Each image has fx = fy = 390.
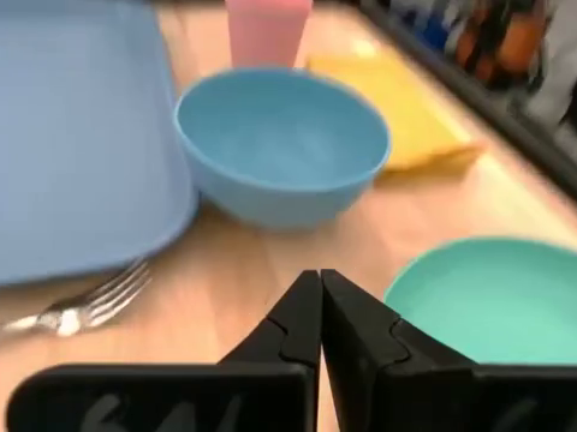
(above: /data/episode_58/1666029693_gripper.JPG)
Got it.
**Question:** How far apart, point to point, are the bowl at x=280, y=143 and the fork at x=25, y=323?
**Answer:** Taking depth into account, the bowl at x=280, y=143 and the fork at x=25, y=323 are 218mm apart.

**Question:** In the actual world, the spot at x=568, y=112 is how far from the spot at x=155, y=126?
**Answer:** Taking depth into account, the spot at x=568, y=112 and the spot at x=155, y=126 are 2686mm apart.

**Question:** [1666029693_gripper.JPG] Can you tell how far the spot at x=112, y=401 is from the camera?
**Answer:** The depth at the spot at x=112, y=401 is 35mm.

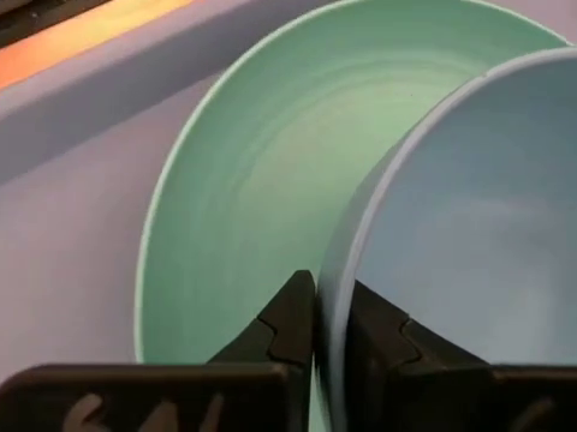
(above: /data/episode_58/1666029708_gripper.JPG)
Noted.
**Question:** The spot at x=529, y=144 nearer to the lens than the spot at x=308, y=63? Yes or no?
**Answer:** yes

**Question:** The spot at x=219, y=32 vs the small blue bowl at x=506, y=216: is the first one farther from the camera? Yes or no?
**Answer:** yes

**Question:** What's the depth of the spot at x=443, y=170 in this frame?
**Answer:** The depth of the spot at x=443, y=170 is 121mm.

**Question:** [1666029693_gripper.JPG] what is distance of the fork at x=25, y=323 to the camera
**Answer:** In camera coordinates, the fork at x=25, y=323 has a depth of 212mm.

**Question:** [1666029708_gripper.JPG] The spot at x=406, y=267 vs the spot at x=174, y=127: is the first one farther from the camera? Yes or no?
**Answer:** no

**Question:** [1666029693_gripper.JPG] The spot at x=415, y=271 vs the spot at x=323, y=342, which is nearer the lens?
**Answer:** Out of the spot at x=415, y=271 and the spot at x=323, y=342, closest to the camera is the spot at x=323, y=342.

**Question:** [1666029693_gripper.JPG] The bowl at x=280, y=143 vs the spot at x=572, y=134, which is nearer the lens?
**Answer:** Of the bowl at x=280, y=143 and the spot at x=572, y=134, the one in front from the camera's view is the bowl at x=280, y=143.

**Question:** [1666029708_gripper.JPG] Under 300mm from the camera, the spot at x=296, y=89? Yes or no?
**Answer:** yes

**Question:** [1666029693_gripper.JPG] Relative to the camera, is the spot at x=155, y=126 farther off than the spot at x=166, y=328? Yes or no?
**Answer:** yes

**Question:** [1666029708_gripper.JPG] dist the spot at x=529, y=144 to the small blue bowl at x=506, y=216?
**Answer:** The spot at x=529, y=144 and the small blue bowl at x=506, y=216 are 25mm apart.

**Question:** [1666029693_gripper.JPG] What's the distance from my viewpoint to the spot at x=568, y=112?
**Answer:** In camera coordinates, the spot at x=568, y=112 has a depth of 2309mm.

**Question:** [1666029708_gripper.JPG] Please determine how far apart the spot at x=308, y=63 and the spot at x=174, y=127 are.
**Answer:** The spot at x=308, y=63 and the spot at x=174, y=127 sit about 62mm from each other.

